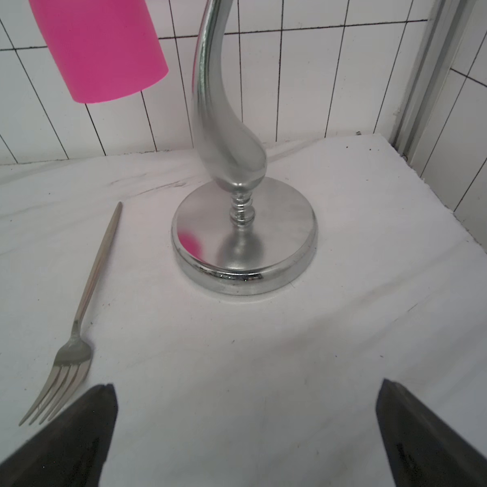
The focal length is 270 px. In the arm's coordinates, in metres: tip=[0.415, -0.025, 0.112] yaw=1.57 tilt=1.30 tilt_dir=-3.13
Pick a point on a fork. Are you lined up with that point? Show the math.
Fork: pixel (75, 354)
Where the gripper would land if it went straight down: (251, 468)
Offset right in the image ≈ -0.129 m
Offset up in the image ≈ 0.062 m
Image right, in the arm's axes = (cos(yaw), sin(yaw)) = (cos(1.57), sin(1.57)) = (0.001, 1.000)
Image up, in the arm's axes = (-sin(yaw), cos(yaw)) = (-1.000, 0.001)
Move = offset right × image right + offset up × image up = -0.129 × (0.001, 1.000) + 0.062 × (-1.000, 0.001) = (-0.062, -0.129) m
Goal = tip + move = (0.415, -0.025) + (-0.062, -0.129) = (0.353, -0.154) m
Distance to move = √((-0.062)² + (-0.129)²) = 0.143 m
Lined up (within 0.02 m)? 0.143 ≥ 0.02, so no
